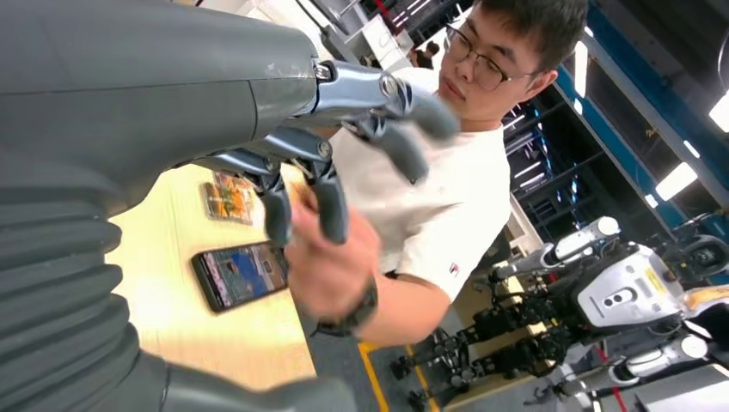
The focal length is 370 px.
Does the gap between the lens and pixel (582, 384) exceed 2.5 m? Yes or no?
No
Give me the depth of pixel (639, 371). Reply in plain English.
That's 1.53 m.
